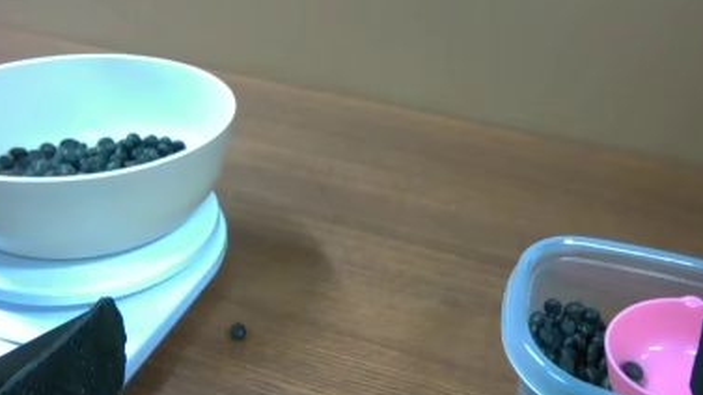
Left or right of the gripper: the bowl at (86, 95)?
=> Left.
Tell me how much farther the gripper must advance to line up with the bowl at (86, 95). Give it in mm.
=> 307 mm.
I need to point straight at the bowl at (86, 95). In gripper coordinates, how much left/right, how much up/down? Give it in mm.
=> Left: 229 mm, down: 84 mm.
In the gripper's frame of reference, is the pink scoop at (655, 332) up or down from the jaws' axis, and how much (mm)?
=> Down: 146 mm.
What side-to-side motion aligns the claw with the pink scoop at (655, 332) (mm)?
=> Right: 115 mm.
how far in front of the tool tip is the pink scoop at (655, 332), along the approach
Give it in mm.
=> 154 mm.
